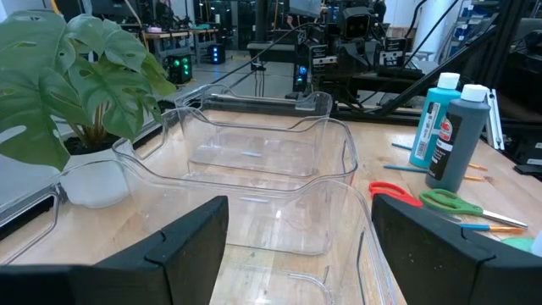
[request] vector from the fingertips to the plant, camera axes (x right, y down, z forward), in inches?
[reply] (-7.0, -3.1, 5.9)
